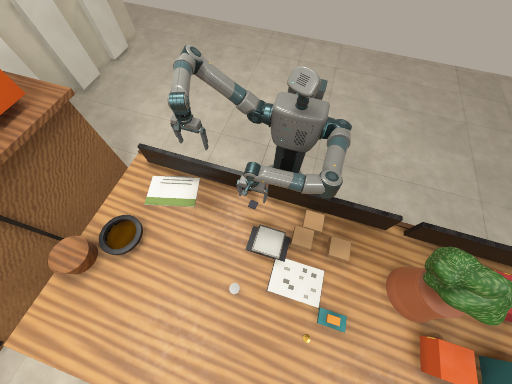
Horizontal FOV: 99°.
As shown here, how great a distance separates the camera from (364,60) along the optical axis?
11.481 ft

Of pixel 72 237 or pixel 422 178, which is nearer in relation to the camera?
pixel 72 237

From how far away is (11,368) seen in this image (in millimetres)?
1629

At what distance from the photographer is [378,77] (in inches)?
130.28

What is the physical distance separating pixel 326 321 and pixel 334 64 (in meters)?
3.661

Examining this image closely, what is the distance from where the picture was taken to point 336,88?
10.403 ft

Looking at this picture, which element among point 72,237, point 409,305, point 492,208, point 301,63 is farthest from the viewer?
point 301,63

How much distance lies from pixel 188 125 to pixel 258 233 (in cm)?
64.2

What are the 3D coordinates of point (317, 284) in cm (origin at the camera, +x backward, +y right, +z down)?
(-111.5, 31.3, 47.1)

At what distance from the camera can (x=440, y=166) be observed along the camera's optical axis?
8.438 feet

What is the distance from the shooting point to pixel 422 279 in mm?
956

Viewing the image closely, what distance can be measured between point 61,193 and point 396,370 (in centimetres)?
249.0

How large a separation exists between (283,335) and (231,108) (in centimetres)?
265.9

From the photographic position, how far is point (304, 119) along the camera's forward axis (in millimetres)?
1160

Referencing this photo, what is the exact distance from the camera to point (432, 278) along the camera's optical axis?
851 millimetres

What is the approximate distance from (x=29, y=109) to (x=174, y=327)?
5.651 ft

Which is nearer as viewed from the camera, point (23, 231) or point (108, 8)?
point (23, 231)

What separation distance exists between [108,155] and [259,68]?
245.4cm

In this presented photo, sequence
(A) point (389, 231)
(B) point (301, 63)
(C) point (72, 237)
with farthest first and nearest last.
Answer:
(B) point (301, 63), (A) point (389, 231), (C) point (72, 237)

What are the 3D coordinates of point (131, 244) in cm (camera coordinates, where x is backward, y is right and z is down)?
(-115.6, -65.8, 27.7)

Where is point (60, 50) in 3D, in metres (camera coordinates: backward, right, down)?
(-2.570, -2.296, -1.662)

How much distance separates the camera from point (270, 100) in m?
3.023

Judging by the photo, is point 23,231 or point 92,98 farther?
point 92,98
